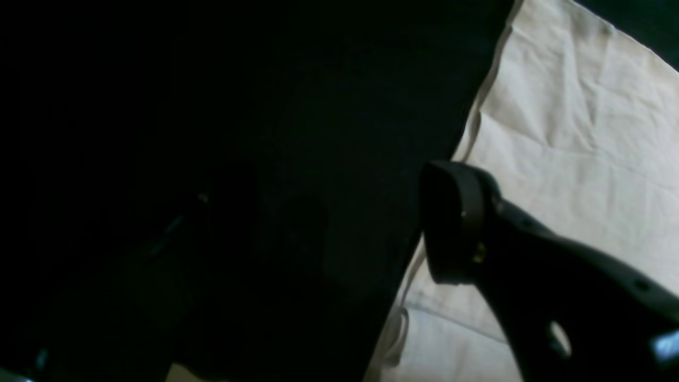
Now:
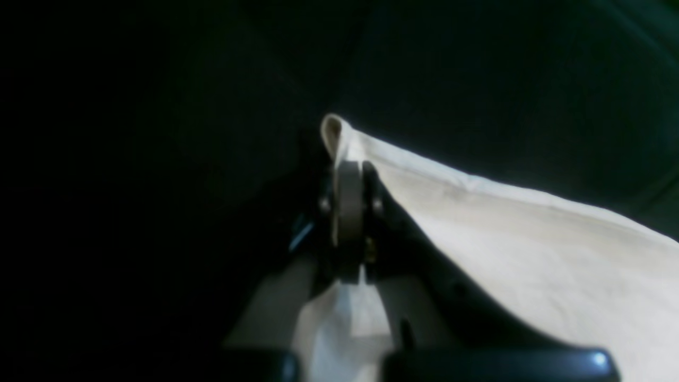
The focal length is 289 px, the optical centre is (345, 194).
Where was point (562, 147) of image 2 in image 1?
[668, 16]
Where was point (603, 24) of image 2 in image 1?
out of view
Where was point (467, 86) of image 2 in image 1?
out of view
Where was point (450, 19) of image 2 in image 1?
out of view
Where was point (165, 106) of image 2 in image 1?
out of view
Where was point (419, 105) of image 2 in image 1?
out of view
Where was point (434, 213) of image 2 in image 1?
[584, 37]
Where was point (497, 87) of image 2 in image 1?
out of view
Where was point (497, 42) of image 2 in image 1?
out of view
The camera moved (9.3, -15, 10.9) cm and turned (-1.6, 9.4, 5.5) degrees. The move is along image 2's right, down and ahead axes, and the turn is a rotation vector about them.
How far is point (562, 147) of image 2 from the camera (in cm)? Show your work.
Same point in image 1: (668, 16)
Lens distortion: too large to triangulate
Depth by eye ≈ 15.3 cm
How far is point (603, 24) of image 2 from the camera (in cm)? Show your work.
Same point in image 1: out of view, so can't triangulate
Depth by eye ≈ 16.5 cm
